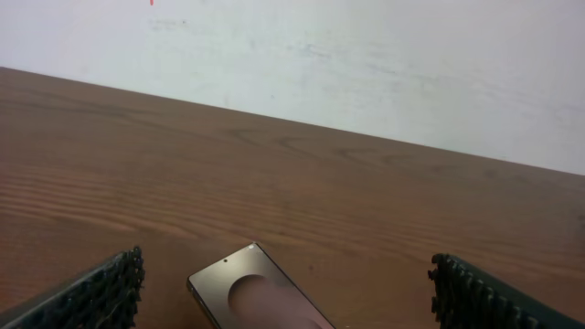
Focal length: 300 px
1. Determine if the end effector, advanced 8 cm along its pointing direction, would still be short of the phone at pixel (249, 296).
Yes
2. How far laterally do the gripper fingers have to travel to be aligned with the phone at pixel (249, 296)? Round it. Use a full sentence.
The left/right displacement of the phone at pixel (249, 296) relative to the tool tip is 0.04 m left.
